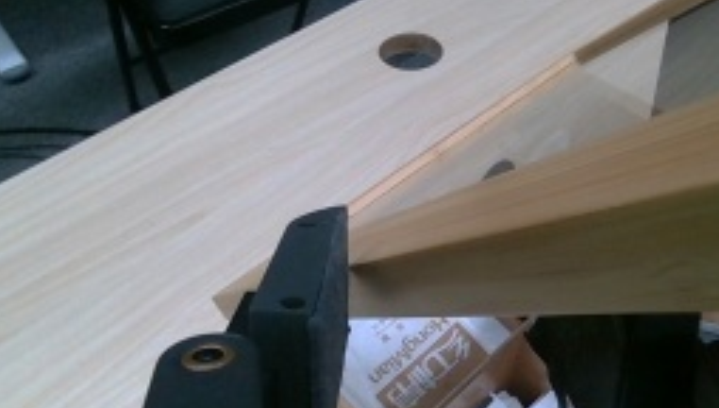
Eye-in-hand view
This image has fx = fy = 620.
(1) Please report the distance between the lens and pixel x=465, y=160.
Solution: 11 inches
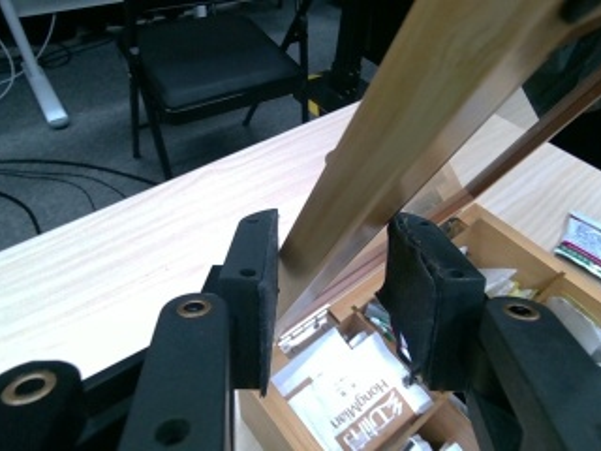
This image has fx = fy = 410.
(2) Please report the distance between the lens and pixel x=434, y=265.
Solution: 3 inches
